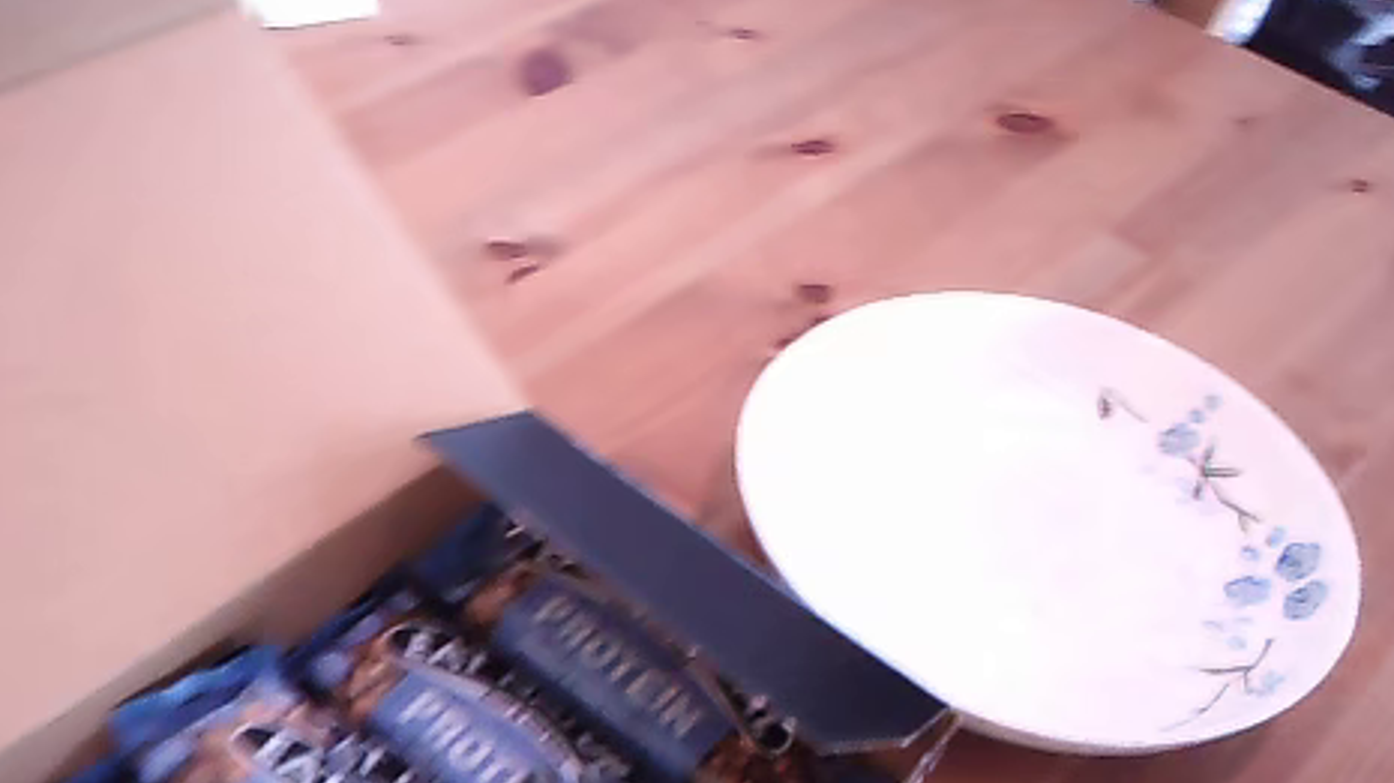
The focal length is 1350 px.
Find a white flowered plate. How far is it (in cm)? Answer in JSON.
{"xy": [1005, 487], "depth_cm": 47.6}
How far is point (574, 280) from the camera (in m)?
0.554
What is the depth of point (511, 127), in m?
0.625
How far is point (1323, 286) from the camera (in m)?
0.576
